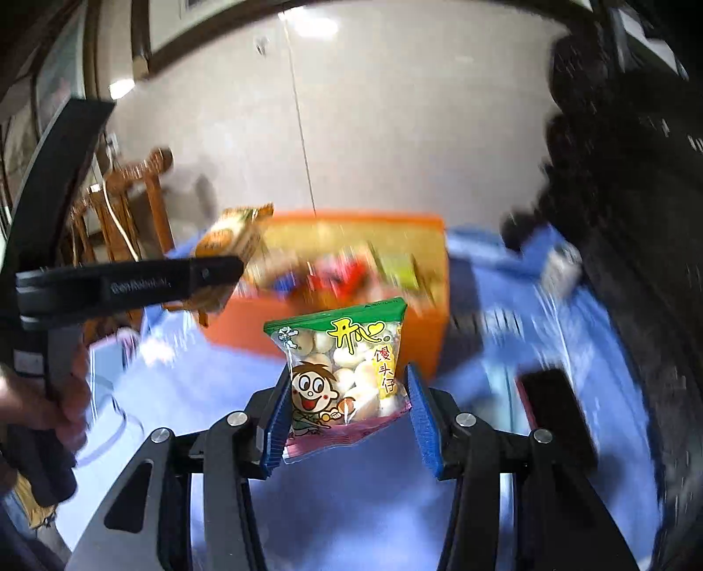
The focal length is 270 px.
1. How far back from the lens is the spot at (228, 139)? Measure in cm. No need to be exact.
Roughly 48 centimetres.
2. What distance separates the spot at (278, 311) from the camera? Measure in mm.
Roughly 275 millimetres.
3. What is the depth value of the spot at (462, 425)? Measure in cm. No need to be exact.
Roughly 7 centimetres.
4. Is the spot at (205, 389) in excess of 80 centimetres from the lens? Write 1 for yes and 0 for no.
0
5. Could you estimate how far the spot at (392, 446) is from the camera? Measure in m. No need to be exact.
Roughly 0.25 metres.
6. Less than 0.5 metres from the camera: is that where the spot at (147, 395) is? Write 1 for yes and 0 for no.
1
